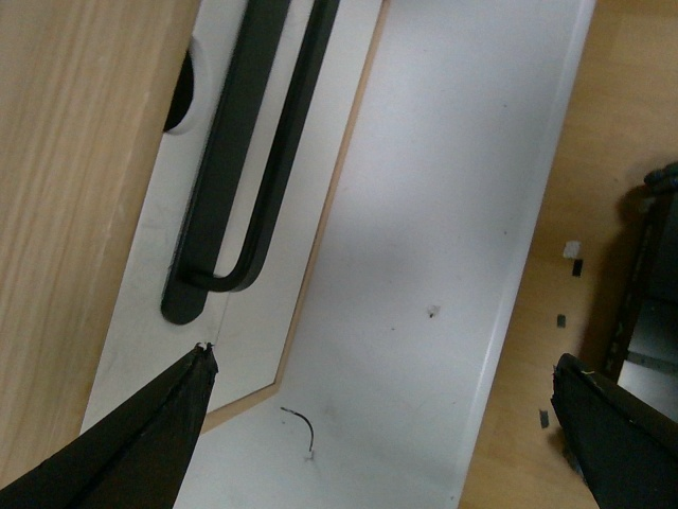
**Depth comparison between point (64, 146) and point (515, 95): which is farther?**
That's point (515, 95).

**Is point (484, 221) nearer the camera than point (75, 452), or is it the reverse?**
Point (75, 452) is closer to the camera.

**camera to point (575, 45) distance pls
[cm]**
Point (575, 45) sits about 30.3 centimetres away.

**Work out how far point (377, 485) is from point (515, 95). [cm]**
It's about 31.3 centimetres.

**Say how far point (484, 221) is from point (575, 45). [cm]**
That's roughly 14.2 centimetres.

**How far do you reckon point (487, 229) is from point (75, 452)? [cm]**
Close to 29.5 centimetres.

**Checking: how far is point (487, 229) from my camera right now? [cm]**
Point (487, 229) sits about 31.3 centimetres away.

